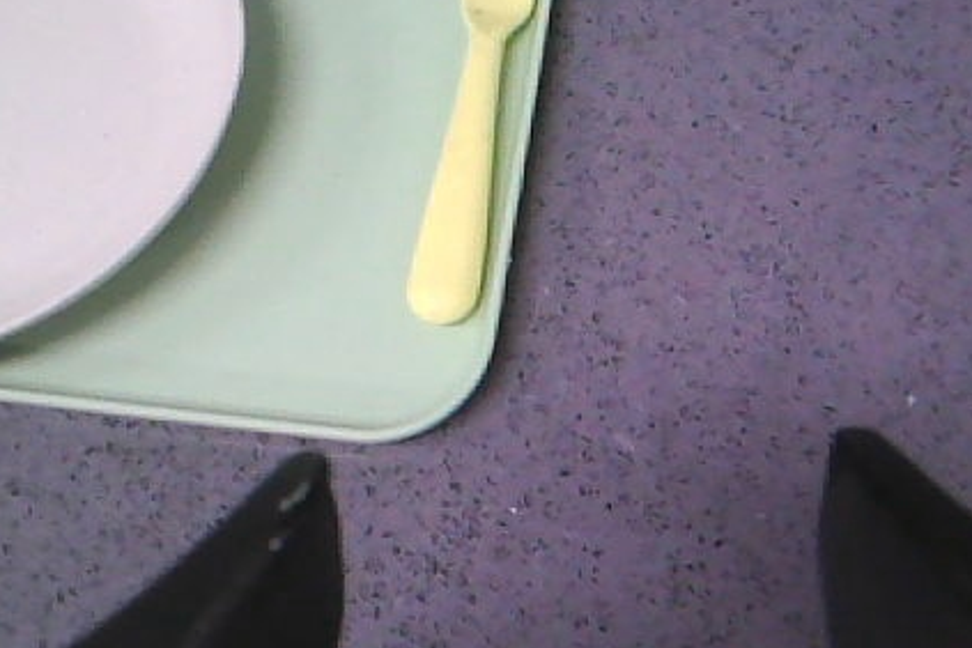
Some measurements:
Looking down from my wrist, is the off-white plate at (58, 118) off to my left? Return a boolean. True
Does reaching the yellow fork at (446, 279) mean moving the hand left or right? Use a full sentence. The side of the gripper that the yellow fork is on is the left.
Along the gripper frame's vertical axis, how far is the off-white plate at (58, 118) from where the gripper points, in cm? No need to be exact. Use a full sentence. The TCP, moving up or down in the end effector's frame to center on the off-white plate at (58, 118), needs to go 3cm down.
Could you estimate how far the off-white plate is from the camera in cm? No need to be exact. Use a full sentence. The z-distance from the camera to the off-white plate is 37cm.
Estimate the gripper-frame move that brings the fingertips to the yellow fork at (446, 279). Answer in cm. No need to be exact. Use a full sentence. The TCP reaches the yellow fork at (446, 279) after a tool-frame translation of 4cm left, 7cm down and 22cm forward.
